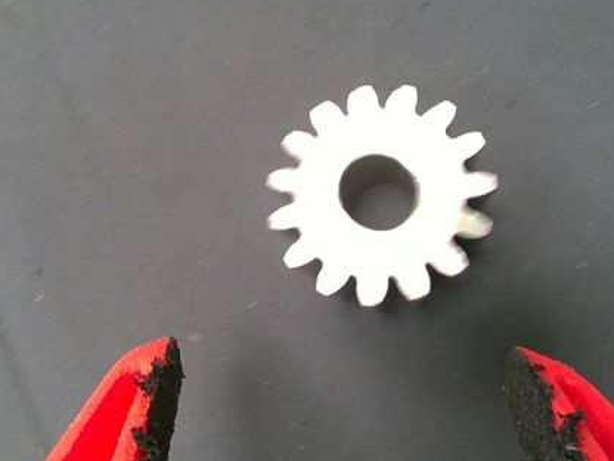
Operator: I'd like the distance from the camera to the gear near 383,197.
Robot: Roughly 13.2 centimeters.
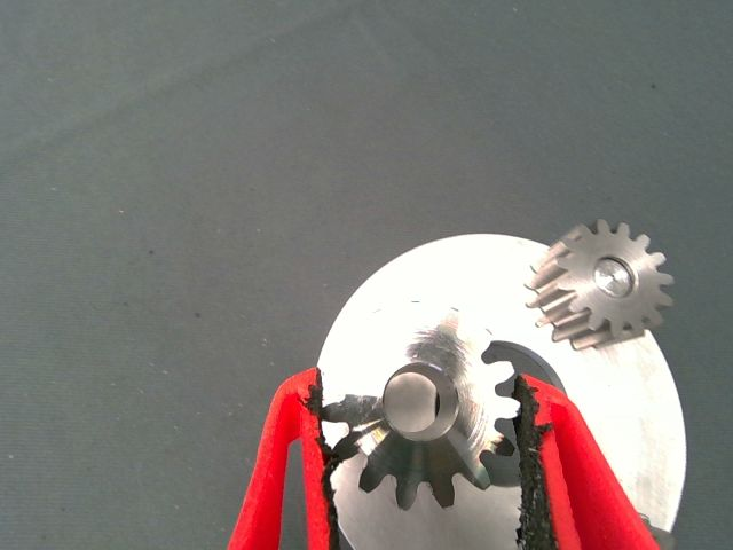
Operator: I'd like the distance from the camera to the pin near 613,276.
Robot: Roughly 14.5 centimeters.
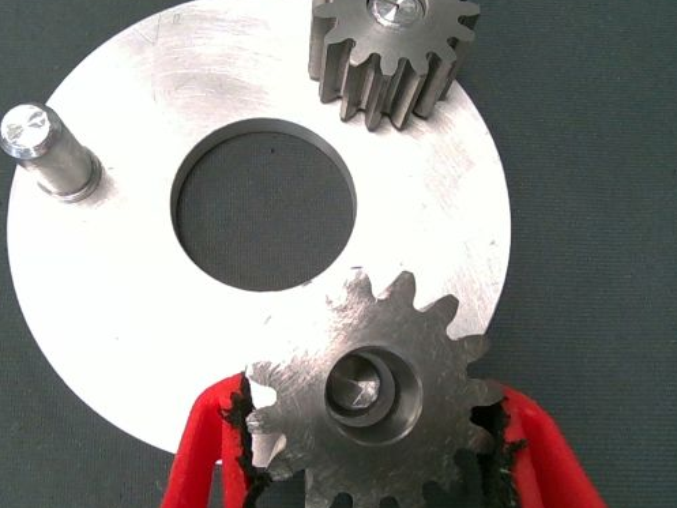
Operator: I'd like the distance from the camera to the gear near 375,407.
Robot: Roughly 8.6 centimeters.
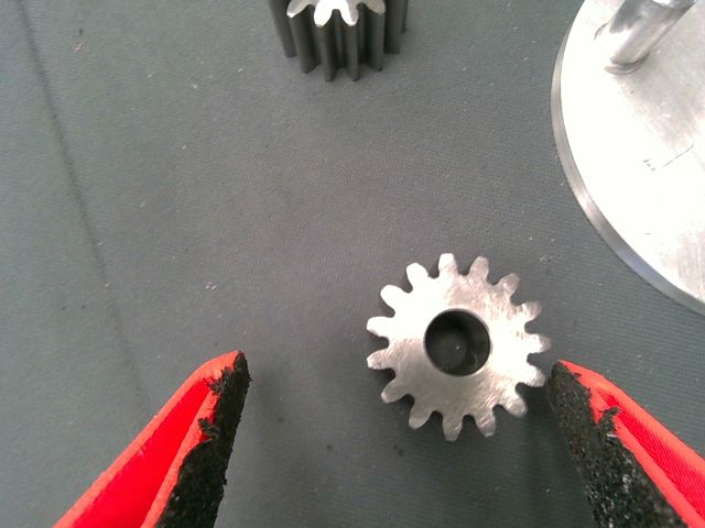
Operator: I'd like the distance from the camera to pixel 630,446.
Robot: Roughly 6.9 centimeters.
